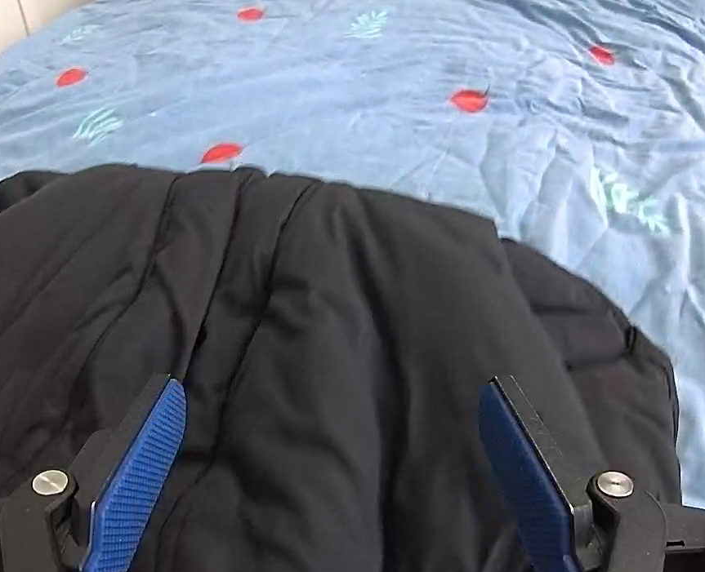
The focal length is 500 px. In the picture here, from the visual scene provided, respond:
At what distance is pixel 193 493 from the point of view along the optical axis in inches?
6.52

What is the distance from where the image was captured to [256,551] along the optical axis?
0.487 ft

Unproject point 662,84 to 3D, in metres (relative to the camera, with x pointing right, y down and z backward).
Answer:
(0.421, -0.261, -0.544)

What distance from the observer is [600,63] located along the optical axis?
591 mm

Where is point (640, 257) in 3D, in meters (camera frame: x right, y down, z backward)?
(0.231, -0.019, -0.357)

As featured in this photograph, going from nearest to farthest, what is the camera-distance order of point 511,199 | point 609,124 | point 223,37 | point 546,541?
1. point 546,541
2. point 511,199
3. point 609,124
4. point 223,37

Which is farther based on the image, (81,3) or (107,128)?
(81,3)

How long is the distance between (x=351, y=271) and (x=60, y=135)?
469mm

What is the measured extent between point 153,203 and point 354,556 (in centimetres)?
19.1

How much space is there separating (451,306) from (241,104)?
40.0cm

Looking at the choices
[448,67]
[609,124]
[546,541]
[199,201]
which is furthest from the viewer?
[448,67]

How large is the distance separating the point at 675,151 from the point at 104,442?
557mm

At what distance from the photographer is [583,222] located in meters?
0.38

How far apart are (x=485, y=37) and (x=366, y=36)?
0.17m

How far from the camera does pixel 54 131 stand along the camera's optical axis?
1.635 ft

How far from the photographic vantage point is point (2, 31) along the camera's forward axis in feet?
3.12

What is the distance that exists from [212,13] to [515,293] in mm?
749

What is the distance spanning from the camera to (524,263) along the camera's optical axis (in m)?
0.28

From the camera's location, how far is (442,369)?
18.5cm

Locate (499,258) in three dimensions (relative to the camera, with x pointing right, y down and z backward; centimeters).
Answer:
(6.8, -1.2, -22.7)

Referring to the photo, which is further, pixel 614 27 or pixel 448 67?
pixel 614 27

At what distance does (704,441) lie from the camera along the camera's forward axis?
0.26 m

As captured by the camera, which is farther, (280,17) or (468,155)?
(280,17)
